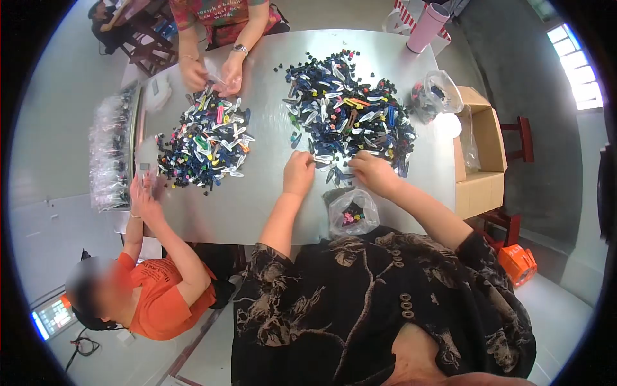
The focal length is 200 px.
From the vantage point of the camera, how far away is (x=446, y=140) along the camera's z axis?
1.694 ft

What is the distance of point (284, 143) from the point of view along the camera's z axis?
1.753 feet

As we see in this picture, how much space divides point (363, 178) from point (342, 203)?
0.081m

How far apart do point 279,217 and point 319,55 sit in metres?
0.507

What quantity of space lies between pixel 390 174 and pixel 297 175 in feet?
0.688

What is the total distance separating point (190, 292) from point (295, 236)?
39.5 cm

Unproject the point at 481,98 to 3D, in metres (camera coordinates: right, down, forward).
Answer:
(0.783, -0.450, 0.582)

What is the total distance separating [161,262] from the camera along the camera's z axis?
1.948 ft

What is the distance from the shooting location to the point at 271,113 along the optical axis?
0.530 metres

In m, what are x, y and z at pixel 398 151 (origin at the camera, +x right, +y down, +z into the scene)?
(0.239, -0.123, 0.507)

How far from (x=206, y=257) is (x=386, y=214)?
980mm

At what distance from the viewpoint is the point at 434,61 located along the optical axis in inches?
19.56

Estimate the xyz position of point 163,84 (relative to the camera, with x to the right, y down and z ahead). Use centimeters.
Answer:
(-59.8, -44.3, 52.7)

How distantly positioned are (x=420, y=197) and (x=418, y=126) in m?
0.287

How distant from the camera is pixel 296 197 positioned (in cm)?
45.4

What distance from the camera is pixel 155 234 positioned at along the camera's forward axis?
1.490 feet

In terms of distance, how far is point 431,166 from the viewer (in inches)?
20.51

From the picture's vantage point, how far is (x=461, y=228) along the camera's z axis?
304mm
